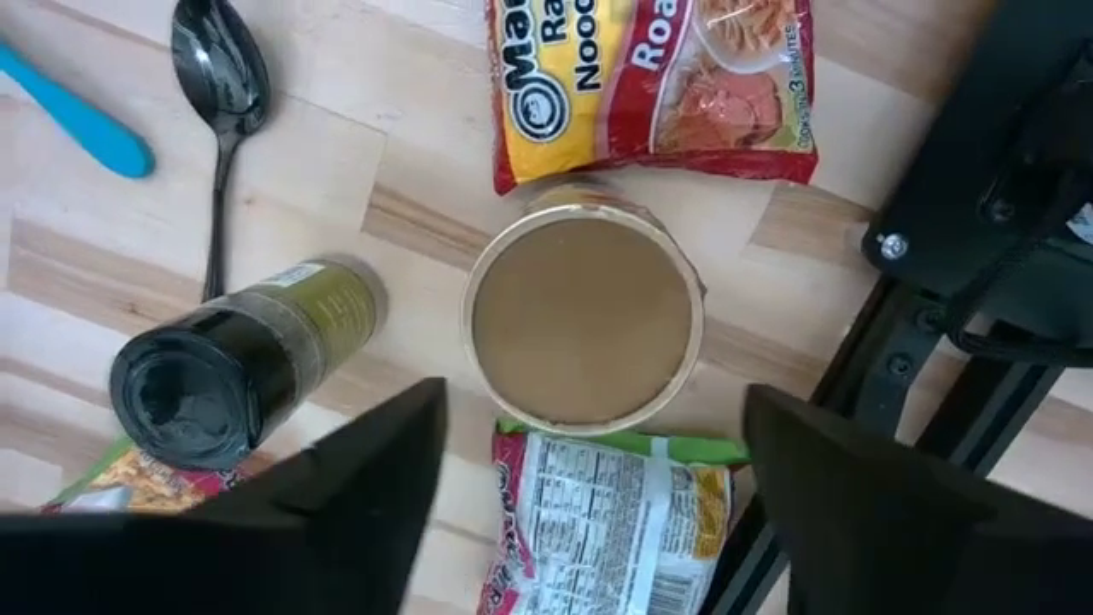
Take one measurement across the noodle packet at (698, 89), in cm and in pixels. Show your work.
Actual size ≈ 11.1 cm
Edges: (492, 97), (812, 86)
Apparent size = √((812 − 492)² + (97 − 86)²) = 320 px
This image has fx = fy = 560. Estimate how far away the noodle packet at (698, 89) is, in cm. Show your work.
Depth = focal length × actual size / apparent size = 560 × 11.1 / 320 = 19.4 cm
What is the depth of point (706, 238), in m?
0.23
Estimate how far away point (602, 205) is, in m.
0.13
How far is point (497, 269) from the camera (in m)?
0.13
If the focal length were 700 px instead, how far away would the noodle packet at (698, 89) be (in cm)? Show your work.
Depth = focal length × actual size / apparent size = 700 × 11.1 / 320 = 24.3 cm
